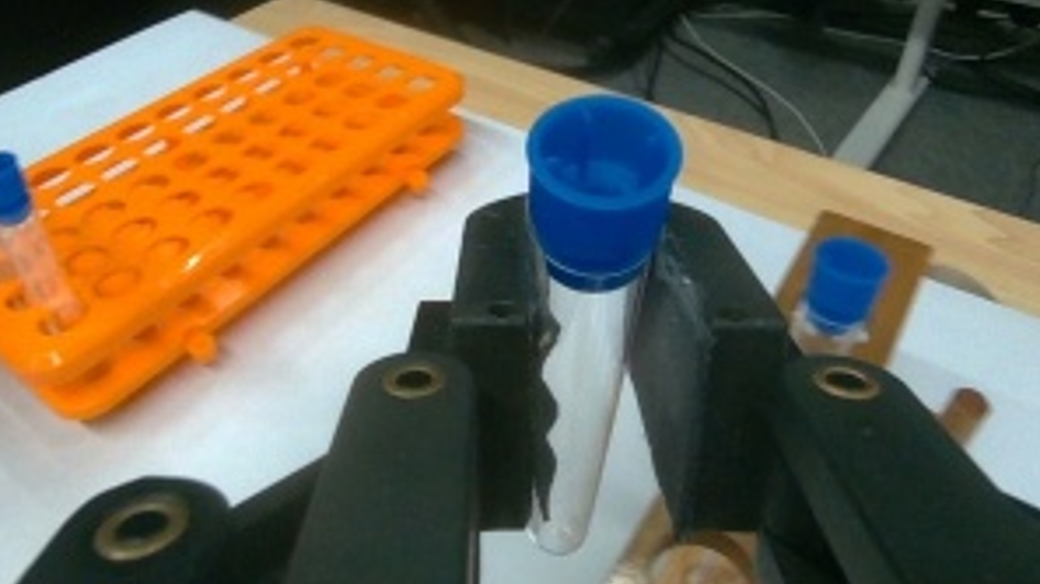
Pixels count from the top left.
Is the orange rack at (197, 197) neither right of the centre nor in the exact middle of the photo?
yes
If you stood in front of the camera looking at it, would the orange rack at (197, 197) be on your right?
yes
